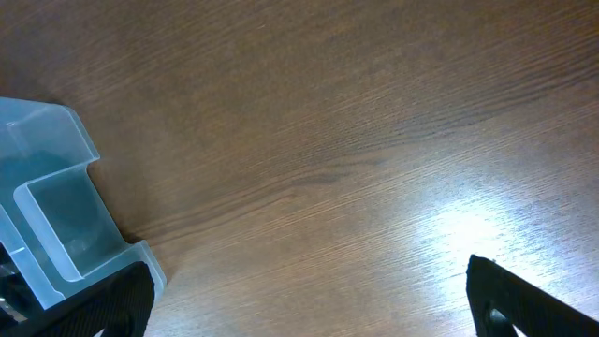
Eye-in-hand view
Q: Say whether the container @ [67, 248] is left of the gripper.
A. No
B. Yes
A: B. Yes
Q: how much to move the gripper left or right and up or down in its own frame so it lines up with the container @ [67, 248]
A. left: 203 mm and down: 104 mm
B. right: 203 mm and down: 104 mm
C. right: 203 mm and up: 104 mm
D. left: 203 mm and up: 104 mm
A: A. left: 203 mm and down: 104 mm
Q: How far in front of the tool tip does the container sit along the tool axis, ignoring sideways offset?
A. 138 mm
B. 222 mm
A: A. 138 mm
